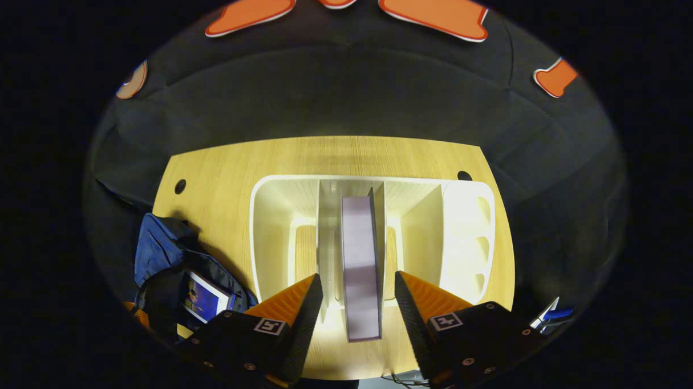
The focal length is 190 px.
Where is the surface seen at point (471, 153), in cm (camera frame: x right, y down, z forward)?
(39.3, -15.1, 46.7)

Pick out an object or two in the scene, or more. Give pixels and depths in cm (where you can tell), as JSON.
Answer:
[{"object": "table", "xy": [225, 177], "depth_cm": 40.6}, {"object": "bag", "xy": [167, 257]}, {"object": "book", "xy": [360, 267]}, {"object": "shelf", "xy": [270, 240], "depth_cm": 25.1}]

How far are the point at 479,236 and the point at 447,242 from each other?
56mm

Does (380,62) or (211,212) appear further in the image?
(211,212)

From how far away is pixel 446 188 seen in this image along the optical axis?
21.4 cm

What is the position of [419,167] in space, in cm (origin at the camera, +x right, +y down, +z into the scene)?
(18.7, -7.9, 43.8)

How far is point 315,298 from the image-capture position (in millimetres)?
117

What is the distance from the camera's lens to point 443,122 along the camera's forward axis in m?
0.351

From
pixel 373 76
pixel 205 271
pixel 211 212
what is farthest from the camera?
pixel 211 212

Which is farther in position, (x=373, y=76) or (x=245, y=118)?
(x=245, y=118)

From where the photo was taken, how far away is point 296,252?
343mm

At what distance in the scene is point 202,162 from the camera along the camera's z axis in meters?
0.420

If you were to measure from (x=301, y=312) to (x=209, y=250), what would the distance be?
40.3 centimetres

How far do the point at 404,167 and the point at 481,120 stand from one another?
0.245 metres

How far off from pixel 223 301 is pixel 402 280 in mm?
371

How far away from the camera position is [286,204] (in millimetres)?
282

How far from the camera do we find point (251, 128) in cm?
37.6

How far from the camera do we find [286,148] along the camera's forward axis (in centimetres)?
44.0
